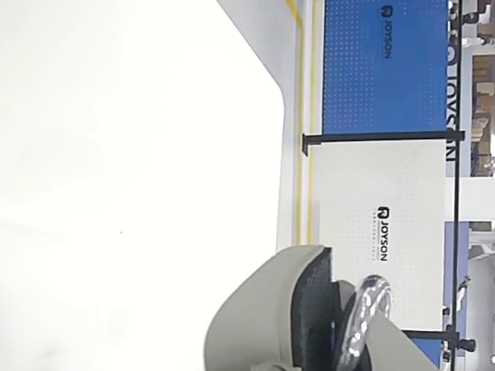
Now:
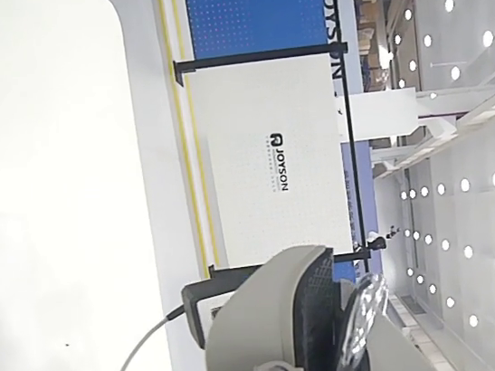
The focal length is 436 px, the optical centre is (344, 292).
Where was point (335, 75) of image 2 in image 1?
[448, 158]
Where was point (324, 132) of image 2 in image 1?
[428, 210]
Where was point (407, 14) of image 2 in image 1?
out of view
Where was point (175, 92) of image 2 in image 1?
[299, 161]
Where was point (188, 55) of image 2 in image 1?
[317, 130]
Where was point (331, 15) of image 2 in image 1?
[451, 104]
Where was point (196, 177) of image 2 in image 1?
[303, 237]
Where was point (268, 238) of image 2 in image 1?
hidden
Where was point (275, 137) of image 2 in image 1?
[382, 210]
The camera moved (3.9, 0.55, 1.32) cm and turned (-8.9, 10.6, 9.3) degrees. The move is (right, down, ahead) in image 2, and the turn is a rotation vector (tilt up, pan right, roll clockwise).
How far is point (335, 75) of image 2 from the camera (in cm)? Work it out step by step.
Same point in image 1: (448, 158)
Lens distortion: small
Corrected for the turn = (448, 158) rotated by (8.9, -10.6, -9.3) degrees = (340, 74)
Shift in x = 340 - 335 = 5 px, too small to triangulate
Depth ≈ 290.8 cm
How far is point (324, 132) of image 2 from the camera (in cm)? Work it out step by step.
Same point in image 1: (428, 210)
Lens distortion: small
Corrected for the turn = (428, 210) rotated by (8.9, -10.6, -9.3) degrees = (328, 133)
Shift in x = 328 - 324 = 4 px, too small to triangulate
Depth ≈ 289.0 cm
